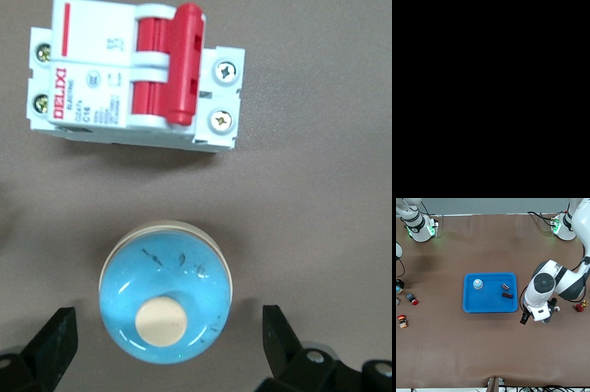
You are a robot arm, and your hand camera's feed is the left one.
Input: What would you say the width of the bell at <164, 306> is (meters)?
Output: 0.057 meters
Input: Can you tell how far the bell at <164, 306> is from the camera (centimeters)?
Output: 12.2 centimeters
